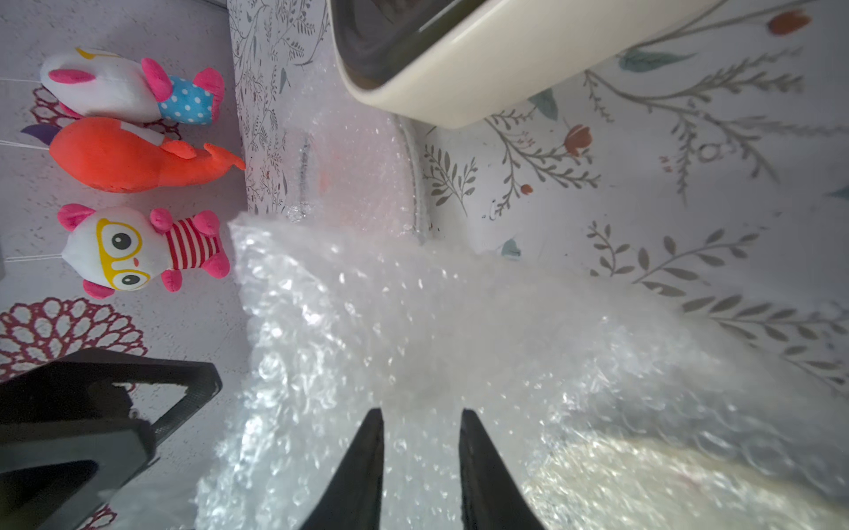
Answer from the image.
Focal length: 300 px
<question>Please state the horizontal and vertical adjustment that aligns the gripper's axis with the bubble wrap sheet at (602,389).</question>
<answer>8.4 centimetres right, 2.4 centimetres down.</answer>
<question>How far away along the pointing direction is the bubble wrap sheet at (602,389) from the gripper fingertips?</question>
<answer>3.6 centimetres.</answer>
